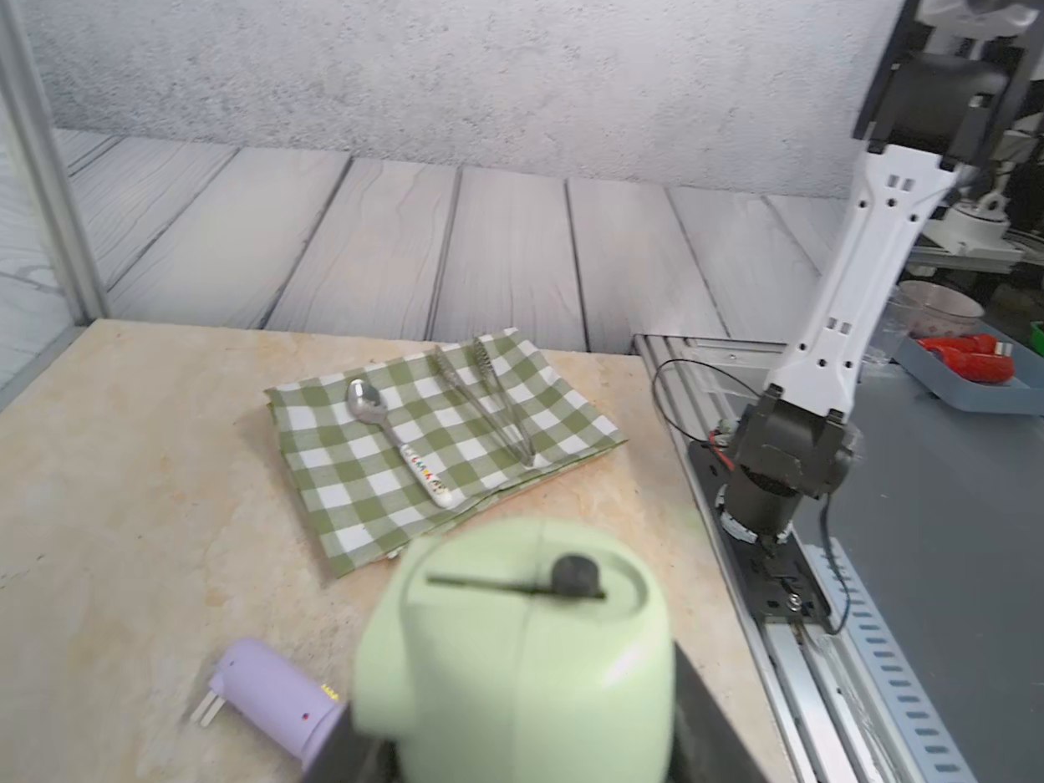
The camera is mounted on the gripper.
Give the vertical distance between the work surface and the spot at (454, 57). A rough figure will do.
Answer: 30 cm
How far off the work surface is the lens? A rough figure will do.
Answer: 41 cm
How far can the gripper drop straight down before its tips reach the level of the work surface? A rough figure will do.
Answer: 32 cm
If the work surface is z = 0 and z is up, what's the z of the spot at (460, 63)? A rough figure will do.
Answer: 30 cm
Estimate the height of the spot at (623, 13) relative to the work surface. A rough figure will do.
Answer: 36 cm
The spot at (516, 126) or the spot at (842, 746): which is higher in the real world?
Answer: the spot at (516, 126)
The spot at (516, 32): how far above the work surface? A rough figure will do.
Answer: 33 cm
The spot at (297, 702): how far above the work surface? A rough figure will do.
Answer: 3 cm
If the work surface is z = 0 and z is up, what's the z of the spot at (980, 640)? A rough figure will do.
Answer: 0 cm
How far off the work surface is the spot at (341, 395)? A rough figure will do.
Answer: 2 cm
